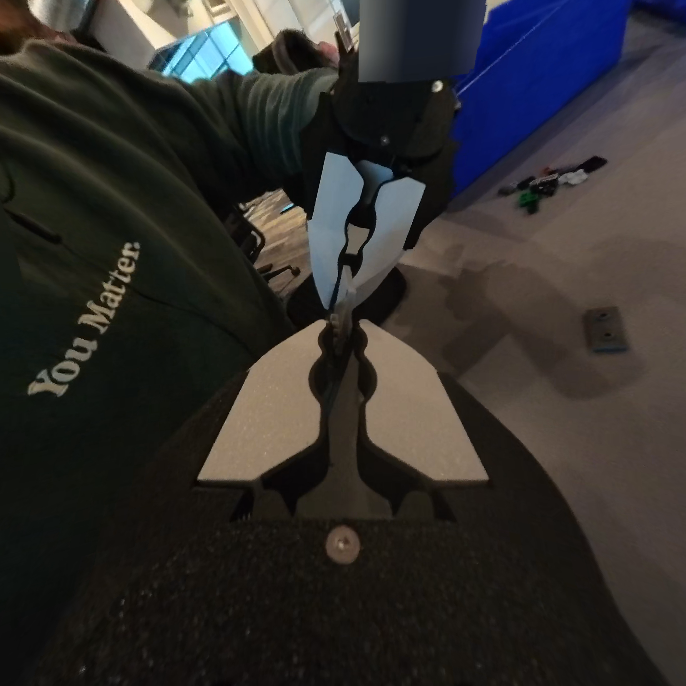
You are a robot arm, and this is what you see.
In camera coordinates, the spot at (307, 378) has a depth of 0.09 m.
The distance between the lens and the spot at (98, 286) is 0.20 m.
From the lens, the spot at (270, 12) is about 4.57 m away.
